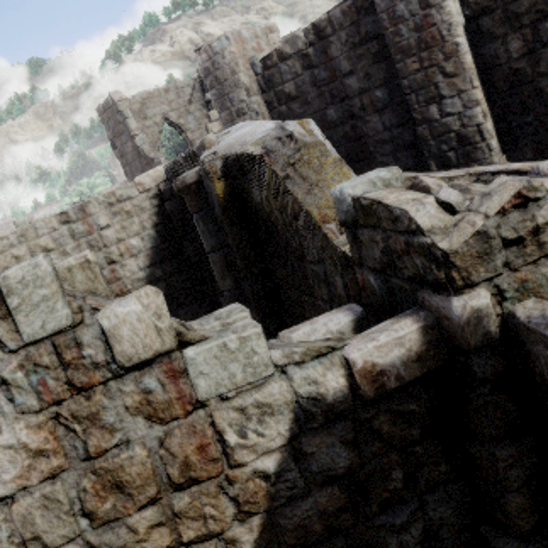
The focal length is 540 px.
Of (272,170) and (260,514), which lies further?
(272,170)

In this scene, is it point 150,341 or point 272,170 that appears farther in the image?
point 272,170

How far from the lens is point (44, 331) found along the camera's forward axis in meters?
3.12

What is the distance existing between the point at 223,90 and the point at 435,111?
18.3 feet

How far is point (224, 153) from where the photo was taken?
7.56 metres

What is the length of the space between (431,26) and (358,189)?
814cm

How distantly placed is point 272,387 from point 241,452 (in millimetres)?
476

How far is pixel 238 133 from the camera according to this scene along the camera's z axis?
831cm

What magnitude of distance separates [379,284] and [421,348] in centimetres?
76

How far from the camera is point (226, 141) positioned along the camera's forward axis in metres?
8.11

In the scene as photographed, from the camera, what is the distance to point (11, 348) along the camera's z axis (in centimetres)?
311

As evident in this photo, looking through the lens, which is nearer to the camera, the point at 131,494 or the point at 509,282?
the point at 131,494

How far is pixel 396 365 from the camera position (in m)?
3.76

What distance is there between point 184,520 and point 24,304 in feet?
5.83

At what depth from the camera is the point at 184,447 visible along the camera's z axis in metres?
3.46

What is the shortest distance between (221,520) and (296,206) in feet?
12.0

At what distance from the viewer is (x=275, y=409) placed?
364cm

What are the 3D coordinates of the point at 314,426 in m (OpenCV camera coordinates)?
(0.25, 1.04, 3.73)

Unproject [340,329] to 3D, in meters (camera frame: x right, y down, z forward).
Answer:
(0.47, 0.43, 4.22)

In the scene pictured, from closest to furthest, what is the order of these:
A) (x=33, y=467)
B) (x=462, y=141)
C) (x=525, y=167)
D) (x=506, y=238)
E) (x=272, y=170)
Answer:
(x=33, y=467)
(x=506, y=238)
(x=525, y=167)
(x=272, y=170)
(x=462, y=141)

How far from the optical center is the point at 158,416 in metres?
3.41

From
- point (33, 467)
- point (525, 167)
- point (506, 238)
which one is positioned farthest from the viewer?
point (525, 167)

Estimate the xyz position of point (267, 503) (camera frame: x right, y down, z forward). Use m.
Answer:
(-0.06, 1.57, 3.70)
